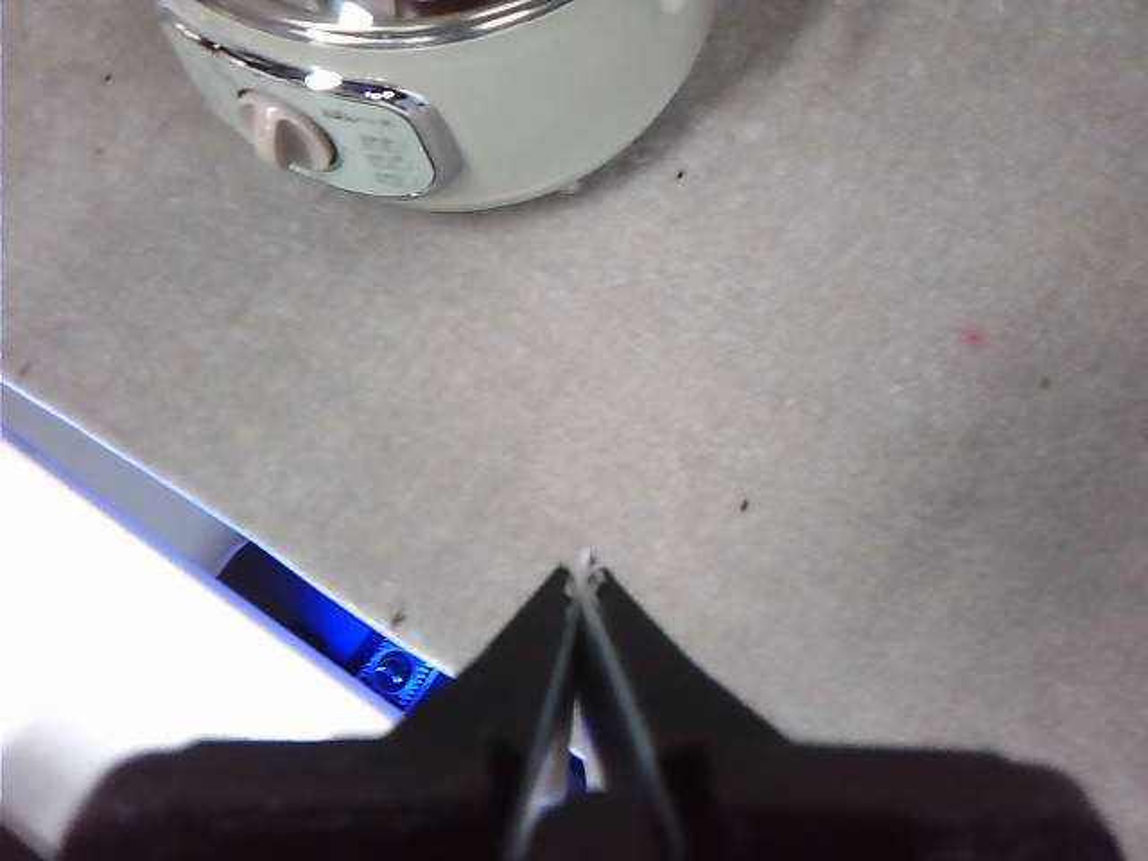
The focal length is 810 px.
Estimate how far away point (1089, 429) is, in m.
0.368
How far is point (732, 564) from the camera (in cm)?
36.2
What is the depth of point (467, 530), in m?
0.371
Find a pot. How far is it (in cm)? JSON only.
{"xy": [540, 108], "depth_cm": 31.7}
